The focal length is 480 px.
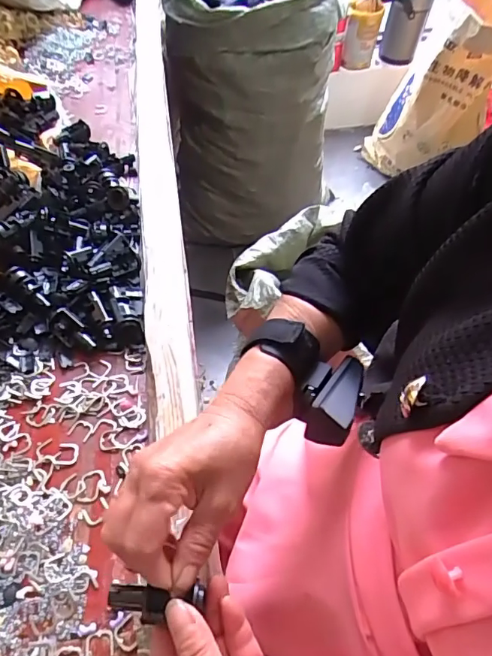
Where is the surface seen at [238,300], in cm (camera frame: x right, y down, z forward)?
(-1.4, -4.0, 73.8)

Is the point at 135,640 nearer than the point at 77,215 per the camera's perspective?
Yes

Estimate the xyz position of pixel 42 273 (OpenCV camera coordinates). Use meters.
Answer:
(-0.212, -0.056, 0.490)

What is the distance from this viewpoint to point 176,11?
1.02 meters

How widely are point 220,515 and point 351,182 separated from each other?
61.93 inches

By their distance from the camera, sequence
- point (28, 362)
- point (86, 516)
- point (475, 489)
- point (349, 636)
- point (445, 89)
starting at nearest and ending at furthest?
point (475, 489) < point (349, 636) < point (86, 516) < point (28, 362) < point (445, 89)

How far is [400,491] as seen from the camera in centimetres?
21.9

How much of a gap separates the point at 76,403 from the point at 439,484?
0.32 metres

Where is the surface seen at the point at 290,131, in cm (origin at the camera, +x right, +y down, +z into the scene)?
(10.0, -45.8, 115.6)

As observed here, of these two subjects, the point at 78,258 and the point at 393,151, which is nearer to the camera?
the point at 78,258

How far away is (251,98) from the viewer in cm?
107.9

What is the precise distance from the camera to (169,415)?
0.41 m

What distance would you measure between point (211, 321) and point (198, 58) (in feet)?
2.12

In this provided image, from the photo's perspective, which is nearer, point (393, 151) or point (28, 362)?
point (28, 362)

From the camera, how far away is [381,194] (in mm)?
338

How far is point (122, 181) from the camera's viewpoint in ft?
2.03

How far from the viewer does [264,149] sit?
3.817 ft

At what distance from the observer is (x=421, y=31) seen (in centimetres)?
162.8

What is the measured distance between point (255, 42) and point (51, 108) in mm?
490

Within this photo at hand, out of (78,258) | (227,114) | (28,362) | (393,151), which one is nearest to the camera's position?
(28,362)

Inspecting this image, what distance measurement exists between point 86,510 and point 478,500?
28.7cm

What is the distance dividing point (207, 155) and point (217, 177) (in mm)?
69

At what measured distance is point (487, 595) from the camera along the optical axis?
0.17 m
